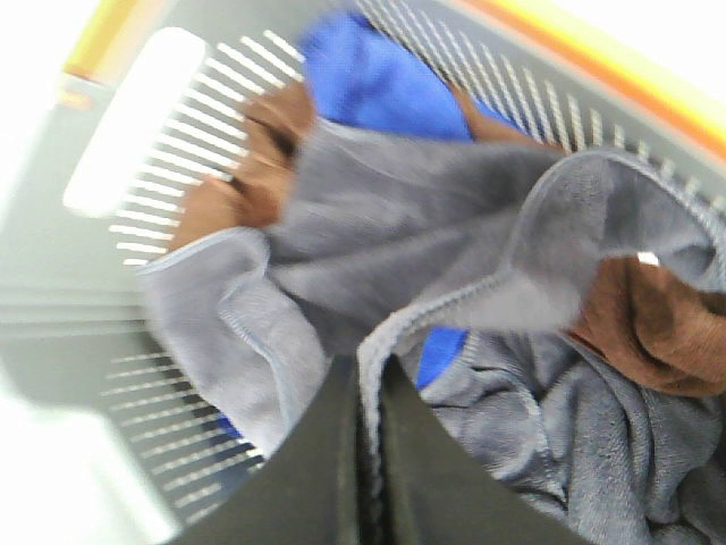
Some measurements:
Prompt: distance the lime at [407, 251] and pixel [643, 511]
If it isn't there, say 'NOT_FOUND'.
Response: NOT_FOUND

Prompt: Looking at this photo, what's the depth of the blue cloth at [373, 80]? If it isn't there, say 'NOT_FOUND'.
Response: Roughly 307 millimetres.

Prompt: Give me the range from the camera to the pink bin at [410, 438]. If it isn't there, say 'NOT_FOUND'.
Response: NOT_FOUND

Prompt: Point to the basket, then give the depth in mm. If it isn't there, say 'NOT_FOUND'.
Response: [68, 328], 326 millimetres

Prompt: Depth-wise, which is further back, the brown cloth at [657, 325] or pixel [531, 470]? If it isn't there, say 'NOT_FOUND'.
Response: Pixel [531, 470].

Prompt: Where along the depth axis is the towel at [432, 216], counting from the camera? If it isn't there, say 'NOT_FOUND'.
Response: Roughly 309 millimetres.

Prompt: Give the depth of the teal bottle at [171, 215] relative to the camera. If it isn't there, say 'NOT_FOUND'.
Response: NOT_FOUND

